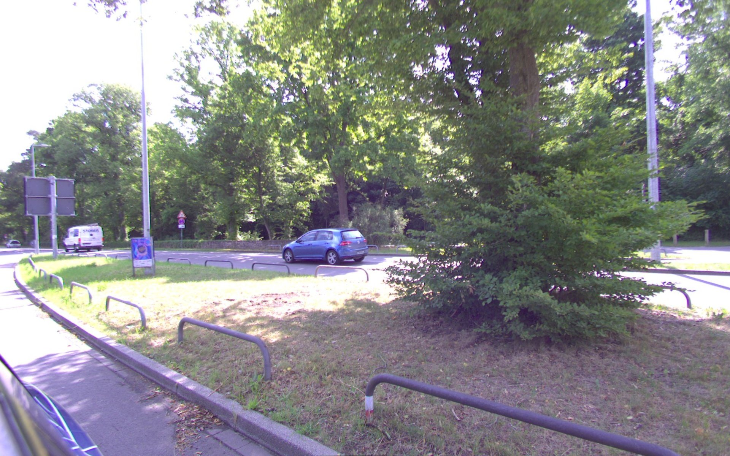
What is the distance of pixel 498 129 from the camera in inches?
174

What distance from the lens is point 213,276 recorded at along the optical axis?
1127cm

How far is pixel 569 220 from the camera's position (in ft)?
12.3

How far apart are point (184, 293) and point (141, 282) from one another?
2.80 m

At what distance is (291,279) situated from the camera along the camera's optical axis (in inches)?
396

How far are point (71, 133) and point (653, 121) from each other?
6468cm

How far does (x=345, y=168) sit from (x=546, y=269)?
25035 mm

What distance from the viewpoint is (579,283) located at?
3830 mm

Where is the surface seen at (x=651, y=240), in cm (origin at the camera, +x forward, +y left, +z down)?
(370, -285, 13)

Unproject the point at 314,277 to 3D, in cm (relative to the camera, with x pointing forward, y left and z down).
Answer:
(1097, 129, 143)

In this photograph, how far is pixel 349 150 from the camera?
24622mm

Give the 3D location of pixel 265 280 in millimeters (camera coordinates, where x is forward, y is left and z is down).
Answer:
(9761, 2405, 1352)

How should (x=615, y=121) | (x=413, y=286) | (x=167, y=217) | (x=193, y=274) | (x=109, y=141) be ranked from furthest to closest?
(x=109, y=141) > (x=167, y=217) > (x=193, y=274) > (x=413, y=286) > (x=615, y=121)

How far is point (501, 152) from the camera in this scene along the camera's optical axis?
189 inches

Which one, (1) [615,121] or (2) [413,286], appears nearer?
(1) [615,121]

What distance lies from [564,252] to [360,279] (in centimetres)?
682

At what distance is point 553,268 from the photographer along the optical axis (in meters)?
4.23

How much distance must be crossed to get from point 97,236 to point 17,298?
94.6 ft

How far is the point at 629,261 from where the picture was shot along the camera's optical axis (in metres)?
3.86

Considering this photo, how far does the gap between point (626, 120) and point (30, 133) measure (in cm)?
9317

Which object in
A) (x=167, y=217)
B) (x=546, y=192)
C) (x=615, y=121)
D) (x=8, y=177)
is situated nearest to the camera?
(x=546, y=192)

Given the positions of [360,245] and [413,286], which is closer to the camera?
[413,286]

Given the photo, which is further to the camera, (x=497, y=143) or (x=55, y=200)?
(x=55, y=200)
